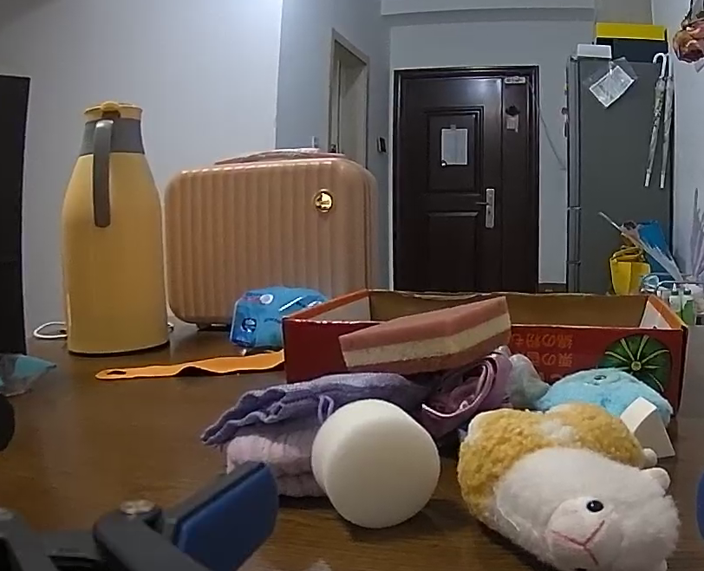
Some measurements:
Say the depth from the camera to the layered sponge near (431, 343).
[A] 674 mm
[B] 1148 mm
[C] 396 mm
C
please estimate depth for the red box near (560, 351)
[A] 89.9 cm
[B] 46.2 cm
B
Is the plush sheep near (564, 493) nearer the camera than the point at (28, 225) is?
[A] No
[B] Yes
B
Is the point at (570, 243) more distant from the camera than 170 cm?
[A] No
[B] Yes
B
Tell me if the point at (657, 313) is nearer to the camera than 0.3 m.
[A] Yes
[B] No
B
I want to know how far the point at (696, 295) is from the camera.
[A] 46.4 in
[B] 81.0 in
B
